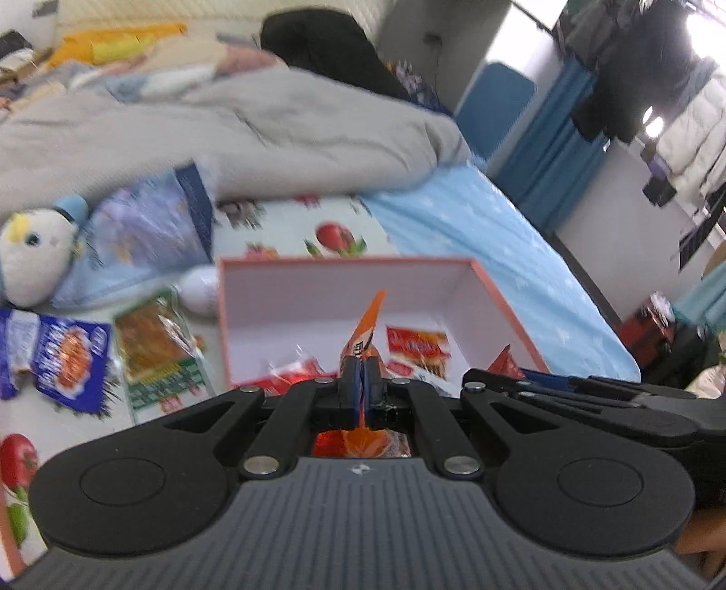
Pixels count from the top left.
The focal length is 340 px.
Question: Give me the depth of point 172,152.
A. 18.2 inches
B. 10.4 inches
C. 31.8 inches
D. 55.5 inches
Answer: A

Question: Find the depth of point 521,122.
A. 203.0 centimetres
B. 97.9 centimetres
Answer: A

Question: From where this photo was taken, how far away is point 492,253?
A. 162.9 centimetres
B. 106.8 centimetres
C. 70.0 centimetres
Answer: C

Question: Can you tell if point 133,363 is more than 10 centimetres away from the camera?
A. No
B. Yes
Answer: B

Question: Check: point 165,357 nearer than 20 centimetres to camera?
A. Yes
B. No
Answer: B

